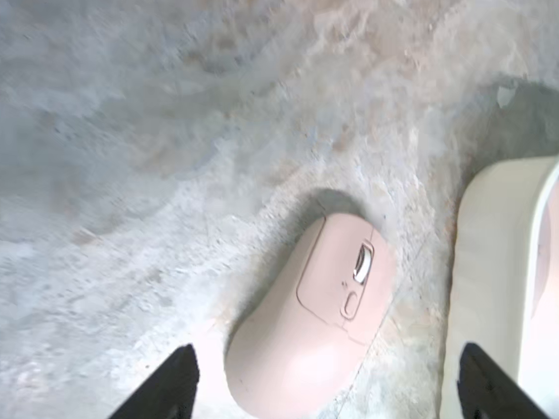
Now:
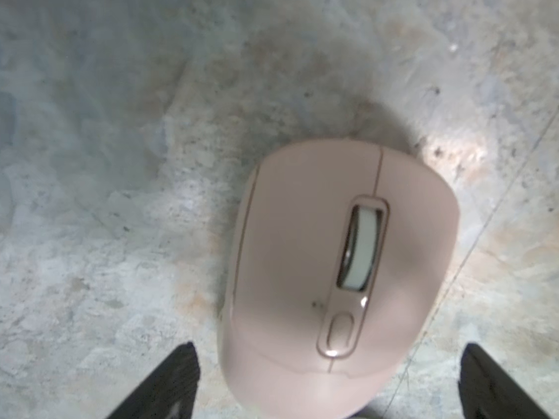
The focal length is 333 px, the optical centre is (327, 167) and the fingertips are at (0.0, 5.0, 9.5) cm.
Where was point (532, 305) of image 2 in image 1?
[410, 372]
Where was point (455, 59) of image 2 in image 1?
[392, 206]
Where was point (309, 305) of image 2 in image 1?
[340, 283]
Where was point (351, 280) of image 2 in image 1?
[358, 277]
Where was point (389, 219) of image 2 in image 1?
[373, 256]
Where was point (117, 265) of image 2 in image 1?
[193, 267]
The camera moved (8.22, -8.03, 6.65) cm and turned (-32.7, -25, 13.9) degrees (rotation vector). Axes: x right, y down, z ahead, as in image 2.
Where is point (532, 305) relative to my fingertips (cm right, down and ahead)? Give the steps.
Same point in image 1: (410, 372)
Lens distortion: small
With the camera's turn undone = (410, 372) rotated by (32.7, 25, -13.9) degrees = (599, 134)
Shift in y = 134 − 305 = -171 px
Pixels from centre = 134 − 167 = -33 px
Depth = (focal length × move down − pixels from centre × move ahead) ÷ shift = (333 × (-8.03) − (-33) × 6.65) ÷ (-171) = (-2673.99 − (-219.45)) ÷ (-171) = -2454.54 ÷ (-171) = 14.4 cm
Right of the camera ≈ 8.9 cm
Down from the camera ≈ 5.5 cm
Offset = (right, down, depth) − fingertips = (8.9, 5.5, 14.4) − (0.0, 5.0, 9.5) = (8.9, 0.5, 4.9) cm
Between the fingers? no
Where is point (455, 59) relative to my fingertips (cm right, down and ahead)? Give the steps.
Same point in image 1: (392, 206)
Lens distortion: small
With the camera's turn undone = (392, 206) rotated by (32.7, 25, -13.9) degrees = (578, -61)
Shift in x = 578 − 455 = 123 px
Pixels from centre = 578 − 327 = 251 px
Depth = (focal length × move right − pixels from centre × move ahead) ÷ shift = (333 × 8.22 − 251 × 6.65) ÷ 123 = (2737.26 − 1669.15) ÷ 123 = 1068.11 ÷ 123 = 8.7 cm
Right of the camera = (x − centre x) × depth ÷ focal length = (455 − 327) × 8.7 ÷ 333 = 3.3 cm
Down from the camera = (y − centre y) × depth ÷ focal length = (59 − 167) × 8.7 ÷ 333 = -2.8 cm
Offset = (right, down, depth) − fingertips = (3.3, -2.8, 8.7) − (0.0, 5.0, 9.5) = (3.3, -7.8, -0.8) cm
Between the fingers? no
